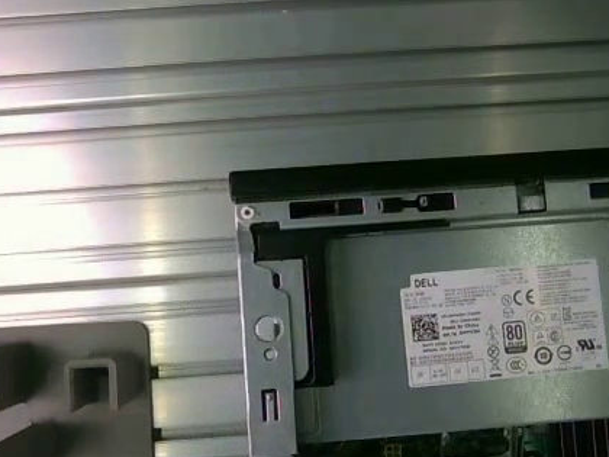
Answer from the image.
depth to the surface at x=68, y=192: 37.2 cm
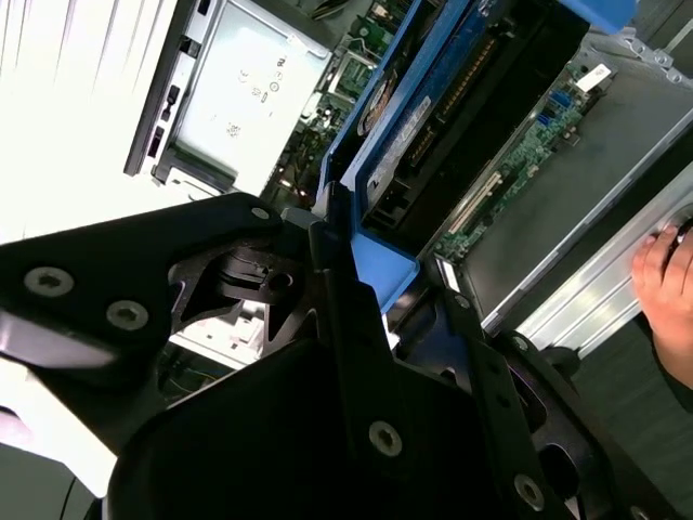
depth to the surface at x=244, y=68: 30.1 cm
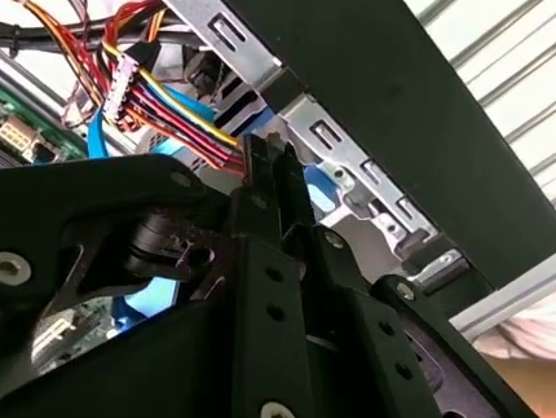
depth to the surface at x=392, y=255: 23.5 cm
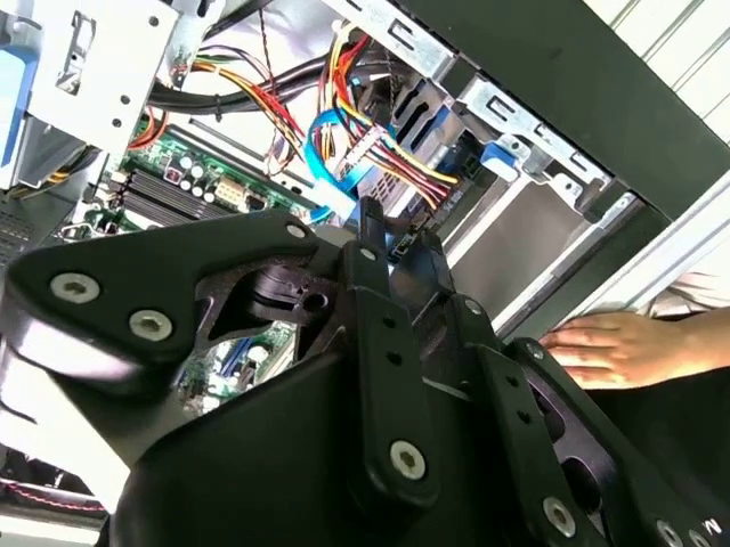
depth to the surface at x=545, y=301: 22.7 cm
